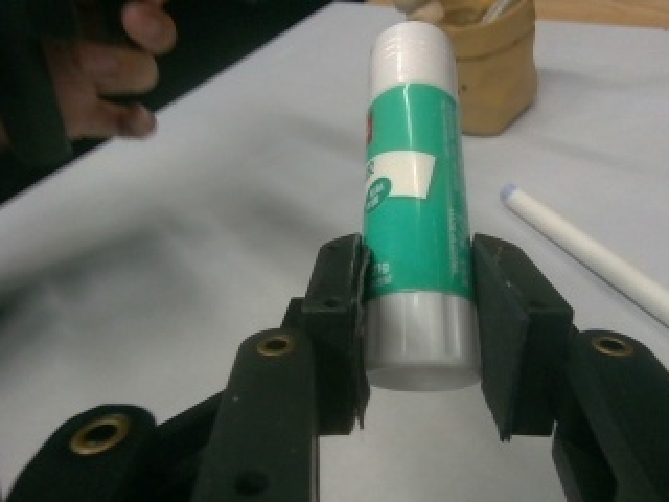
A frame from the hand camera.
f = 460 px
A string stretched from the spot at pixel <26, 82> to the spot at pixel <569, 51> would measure 35.5 centimetres.
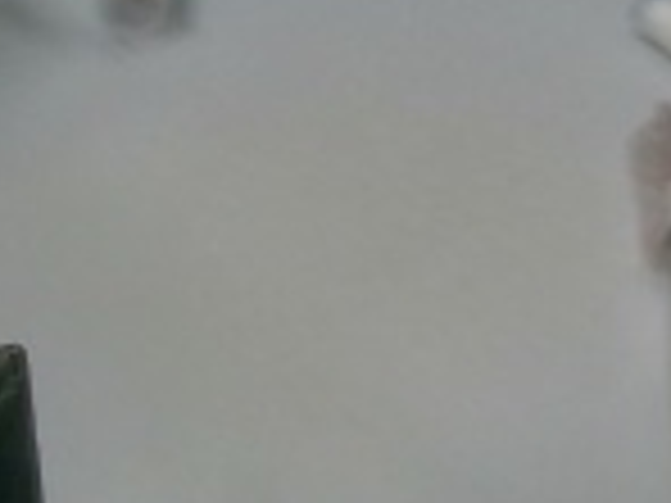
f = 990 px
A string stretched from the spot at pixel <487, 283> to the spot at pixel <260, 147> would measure 9.8 centimetres.
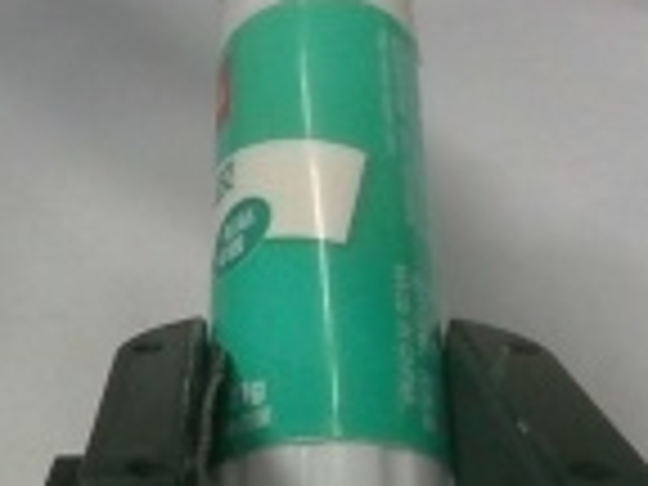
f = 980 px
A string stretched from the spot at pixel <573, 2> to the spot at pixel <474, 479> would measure 18.5 centimetres.
